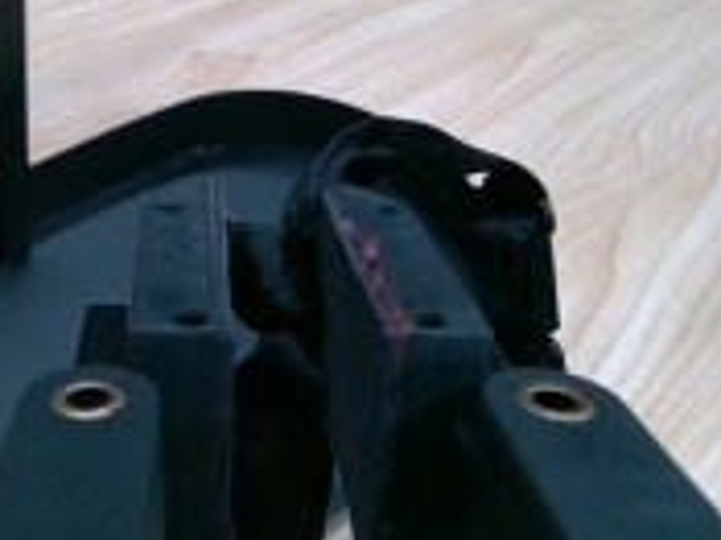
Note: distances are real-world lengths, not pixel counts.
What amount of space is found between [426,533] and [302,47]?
0.363m

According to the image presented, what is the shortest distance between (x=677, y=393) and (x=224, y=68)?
22.4 cm

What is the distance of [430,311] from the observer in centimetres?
8.2

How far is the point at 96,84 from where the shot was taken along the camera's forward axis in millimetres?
373

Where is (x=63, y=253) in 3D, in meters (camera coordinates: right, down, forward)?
(-0.107, -0.006, 0.311)

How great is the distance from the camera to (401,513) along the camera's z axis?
3.27 inches

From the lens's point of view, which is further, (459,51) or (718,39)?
(718,39)

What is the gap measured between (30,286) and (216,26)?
0.576ft

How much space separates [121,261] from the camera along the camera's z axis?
315mm

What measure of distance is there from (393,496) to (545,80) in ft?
1.281

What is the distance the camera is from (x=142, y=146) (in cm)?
33.0

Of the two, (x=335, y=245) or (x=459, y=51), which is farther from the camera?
(x=459, y=51)

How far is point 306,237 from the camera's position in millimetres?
111

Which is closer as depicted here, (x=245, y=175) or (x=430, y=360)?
(x=430, y=360)

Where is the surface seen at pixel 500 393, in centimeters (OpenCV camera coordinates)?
(1.1, 1.0, 7.6)

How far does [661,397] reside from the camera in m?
0.344

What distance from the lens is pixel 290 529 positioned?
4.06 inches

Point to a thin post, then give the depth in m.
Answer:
(2,43), 0.217 m
